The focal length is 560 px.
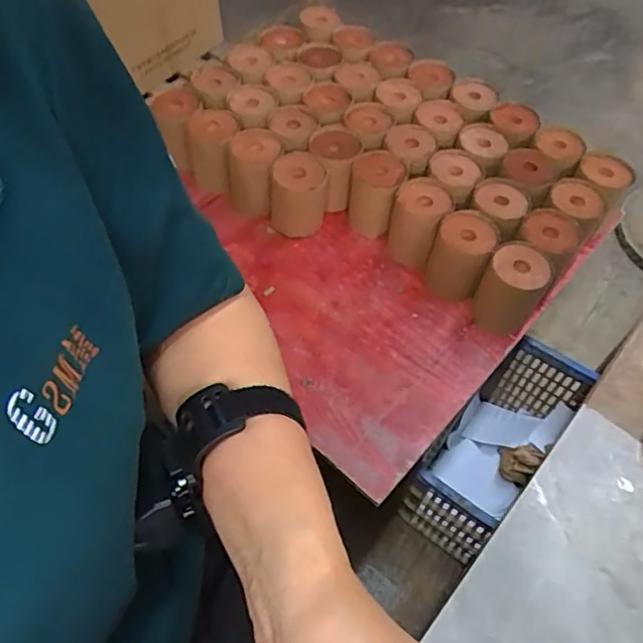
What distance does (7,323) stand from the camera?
0.194m

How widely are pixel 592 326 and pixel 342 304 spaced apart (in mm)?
837

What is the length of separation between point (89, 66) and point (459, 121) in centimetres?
81.7

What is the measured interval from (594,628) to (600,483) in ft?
0.351

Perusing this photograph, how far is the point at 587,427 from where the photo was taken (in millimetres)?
475

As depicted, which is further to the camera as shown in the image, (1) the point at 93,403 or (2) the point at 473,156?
(2) the point at 473,156

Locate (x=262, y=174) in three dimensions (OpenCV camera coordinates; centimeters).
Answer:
(-9.0, -22.4, 86.2)

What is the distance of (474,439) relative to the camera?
3.767 feet

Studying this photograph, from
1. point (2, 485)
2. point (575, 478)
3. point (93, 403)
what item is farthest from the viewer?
point (575, 478)

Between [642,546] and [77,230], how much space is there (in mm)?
443

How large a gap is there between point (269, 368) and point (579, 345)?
125.5cm

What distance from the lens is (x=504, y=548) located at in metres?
0.420

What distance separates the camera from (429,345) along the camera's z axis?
81.6 centimetres

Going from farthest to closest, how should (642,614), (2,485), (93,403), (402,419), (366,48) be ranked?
(366,48) → (402,419) → (642,614) → (93,403) → (2,485)

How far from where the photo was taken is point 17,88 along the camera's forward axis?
19.1 centimetres

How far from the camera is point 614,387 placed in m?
0.506

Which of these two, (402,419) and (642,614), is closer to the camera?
(642,614)

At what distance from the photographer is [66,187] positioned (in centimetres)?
21.1

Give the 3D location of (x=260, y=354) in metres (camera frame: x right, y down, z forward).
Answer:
(-0.036, 0.019, 0.333)

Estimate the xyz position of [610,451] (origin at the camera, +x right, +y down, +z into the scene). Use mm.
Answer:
(239, 107, 465)

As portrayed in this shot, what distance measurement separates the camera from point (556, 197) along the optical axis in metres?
0.850

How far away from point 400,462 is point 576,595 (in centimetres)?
32.3

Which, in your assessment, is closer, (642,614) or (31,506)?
(31,506)
